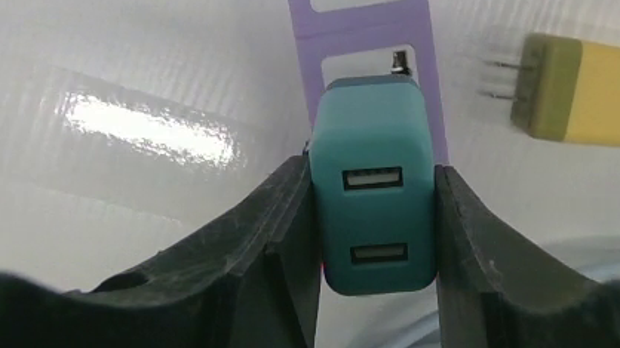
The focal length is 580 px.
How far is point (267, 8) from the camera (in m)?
0.23
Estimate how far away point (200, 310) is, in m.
0.06
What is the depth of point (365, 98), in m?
0.14
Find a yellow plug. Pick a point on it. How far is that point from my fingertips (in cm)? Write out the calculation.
Where the fingertips would meet: pixel (380, 171), depth ≈ 15.0 cm
Yellow plug: pixel (580, 88), depth ≈ 22.4 cm
Forward = object depth − fingertip depth = 22.4 − 15.0 = 7.4 cm
Right of the fingertips ≈ 7.5 cm
Down from the fingertips ≈ -2.4 cm
Straight-line distance = √(forward² + right² + down²) = √(7.4² + 7.5² + (-2.4)²) = 10.8 cm
